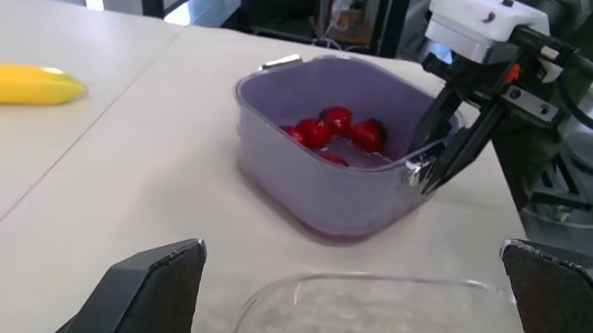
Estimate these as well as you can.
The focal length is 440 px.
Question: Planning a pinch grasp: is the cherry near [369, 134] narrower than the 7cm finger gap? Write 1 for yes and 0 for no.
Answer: 1

